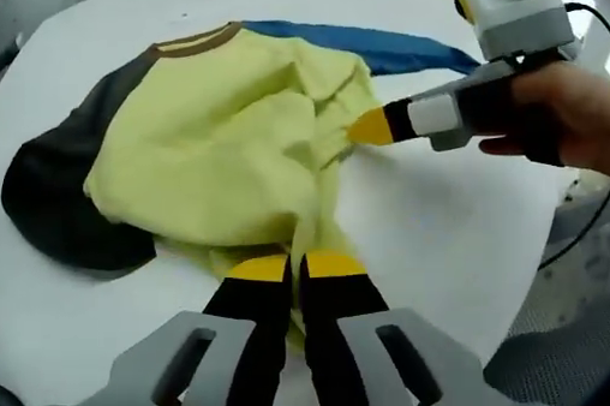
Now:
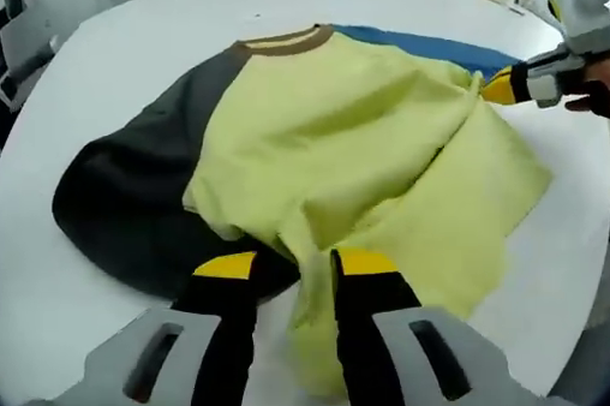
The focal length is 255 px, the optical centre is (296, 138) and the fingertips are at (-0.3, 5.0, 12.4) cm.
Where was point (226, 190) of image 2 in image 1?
[111, 179]
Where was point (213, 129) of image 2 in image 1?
[113, 128]
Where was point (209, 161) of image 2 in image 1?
[105, 156]
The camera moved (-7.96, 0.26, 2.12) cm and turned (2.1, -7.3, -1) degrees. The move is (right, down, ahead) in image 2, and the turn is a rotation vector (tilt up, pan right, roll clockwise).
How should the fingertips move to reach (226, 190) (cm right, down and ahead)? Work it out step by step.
Same point in image 1: (111, 179)
Lens distortion: too large to triangulate
Depth: about 15.2 cm
Right of the camera: about -4.3 cm
Down from the camera: about 3.2 cm
Offset = (right, down, depth) - fingertips = (-4.3, 3.2, 15.2) - (-0.3, 5.0, 12.4) = (-4.0, -1.8, 2.8) cm
Between the fingers? no
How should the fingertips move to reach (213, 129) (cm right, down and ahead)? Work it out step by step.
Same point in image 1: (113, 128)
Lens distortion: too large to triangulate
Depth: about 19.8 cm
Right of the camera: about -6.7 cm
Down from the camera: about -0.7 cm
Offset = (right, down, depth) - fingertips = (-6.7, -0.7, 19.8) - (-0.3, 5.0, 12.4) = (-6.4, -5.7, 7.4) cm
Between the fingers? no
